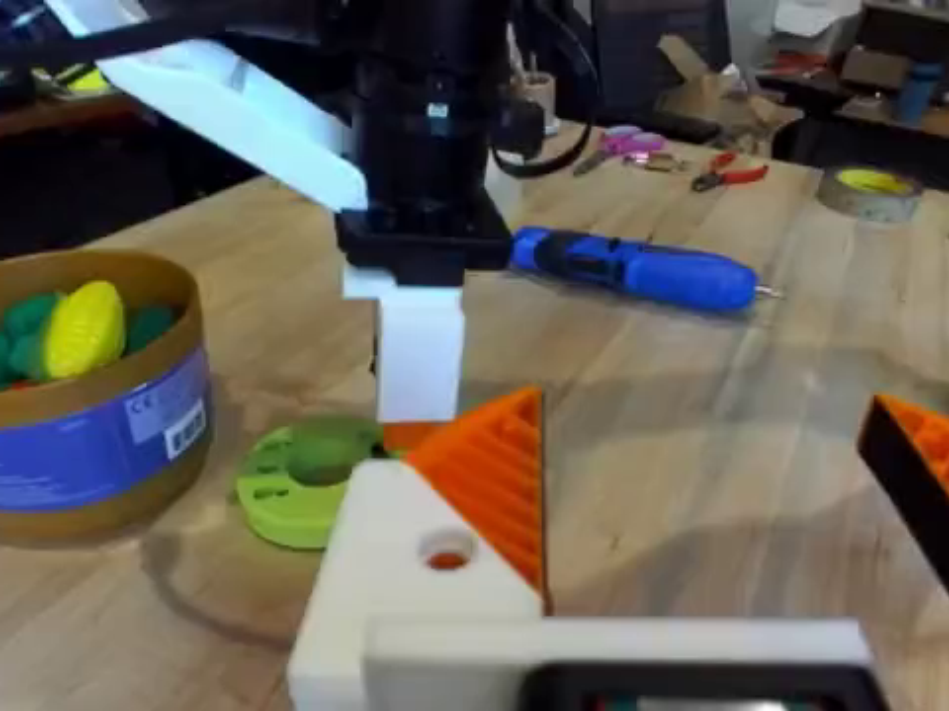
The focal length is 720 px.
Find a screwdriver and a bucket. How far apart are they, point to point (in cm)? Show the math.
Screwdriver: pixel (631, 267), depth ≈ 57.2 cm
Bucket: pixel (56, 403), depth ≈ 30.2 cm
Offset across the image ≈ 29.3 cm
Depth offset = 57.2 − 30.2 = 27.0 cm
Total distance = √(offset across the image² + depth offset²) = √(29.3² + 27.0²) = 39.8 cm
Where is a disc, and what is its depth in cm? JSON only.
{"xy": [305, 474], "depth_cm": 39.4}
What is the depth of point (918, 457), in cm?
17.0
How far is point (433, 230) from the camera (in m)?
0.281
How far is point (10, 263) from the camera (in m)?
0.387
